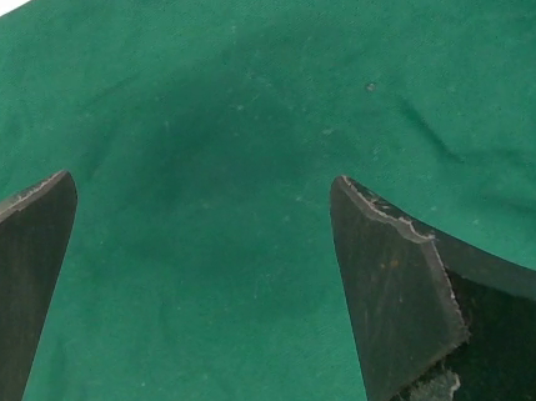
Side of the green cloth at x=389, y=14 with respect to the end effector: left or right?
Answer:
Pretty sure it's right.
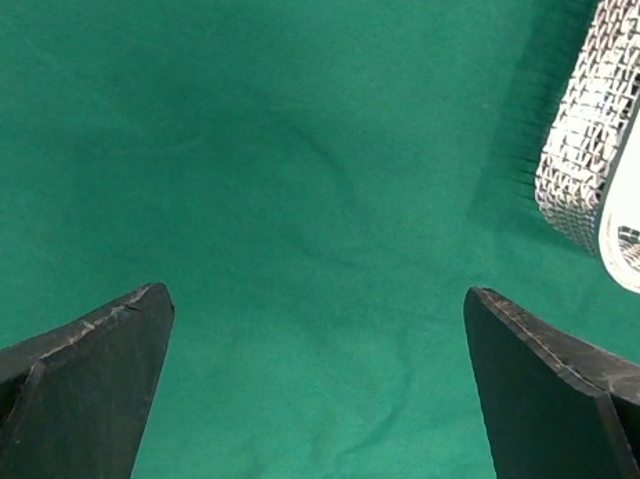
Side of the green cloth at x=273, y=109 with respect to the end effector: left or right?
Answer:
Pretty sure it's left.
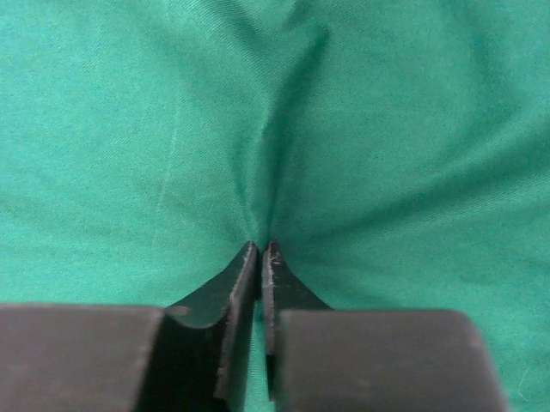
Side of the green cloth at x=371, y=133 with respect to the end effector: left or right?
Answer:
Pretty sure it's right.
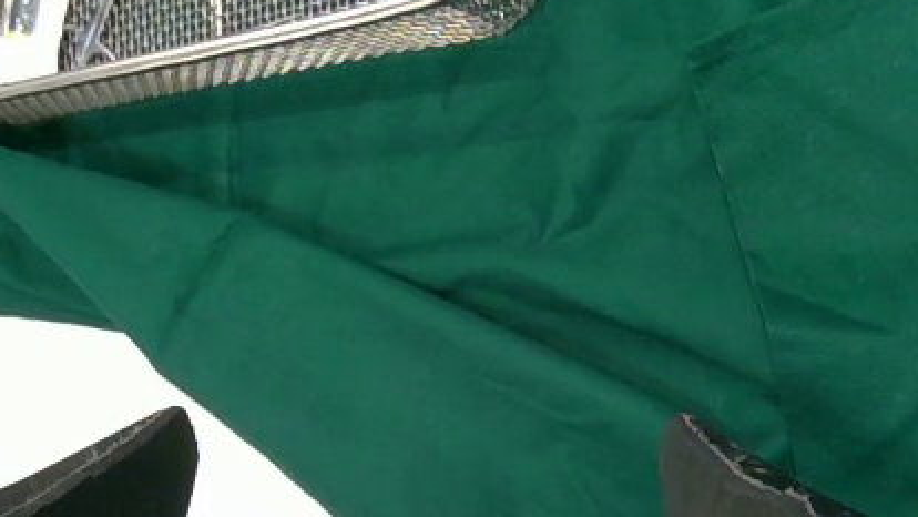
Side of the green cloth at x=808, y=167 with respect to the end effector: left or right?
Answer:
Pretty sure it's right.
